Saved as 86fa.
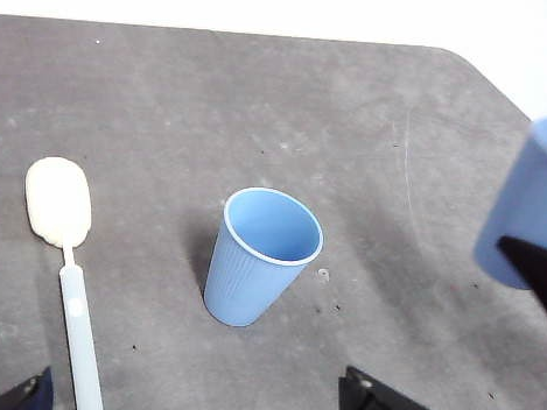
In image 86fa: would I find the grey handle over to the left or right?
Left.

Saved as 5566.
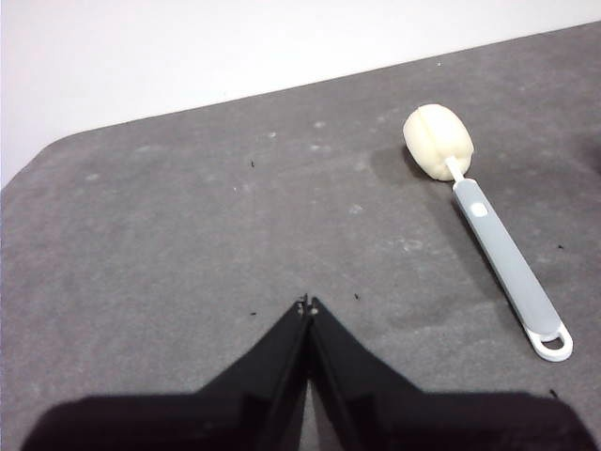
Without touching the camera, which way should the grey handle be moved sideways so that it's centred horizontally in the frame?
Left.

